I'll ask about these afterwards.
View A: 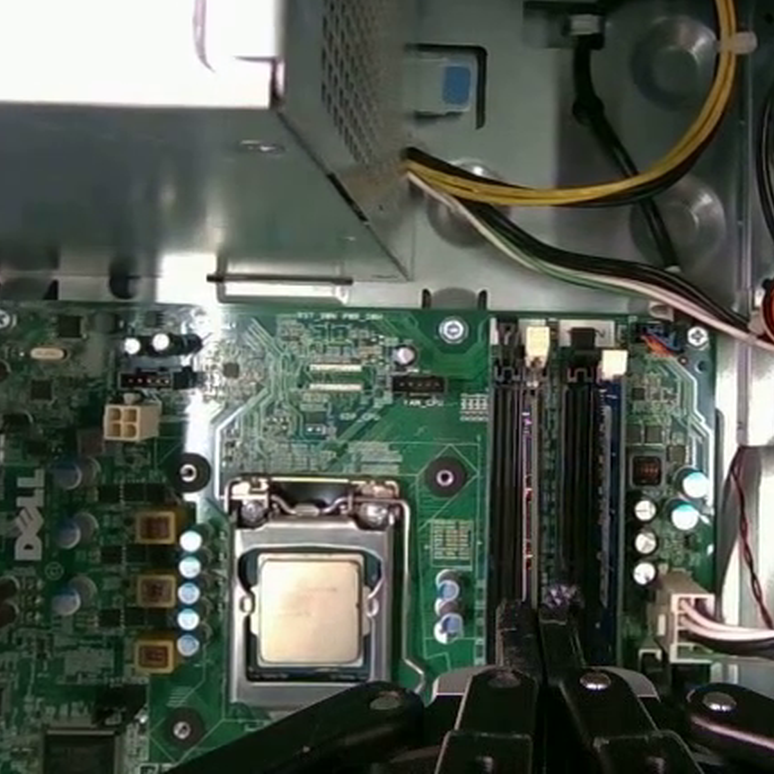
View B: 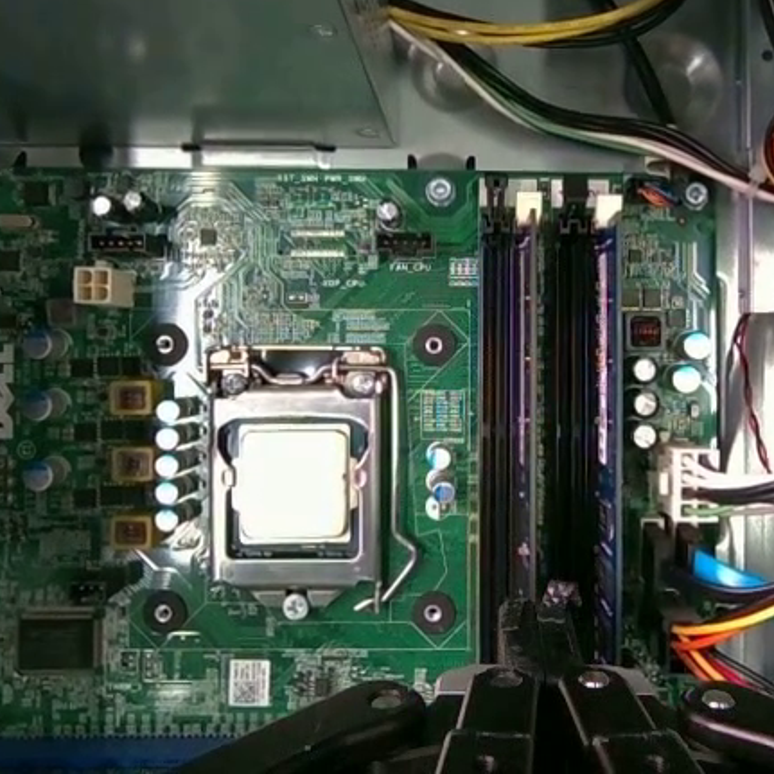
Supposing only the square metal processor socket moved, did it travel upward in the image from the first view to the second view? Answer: Yes
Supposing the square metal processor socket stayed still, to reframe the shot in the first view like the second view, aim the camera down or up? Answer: Down
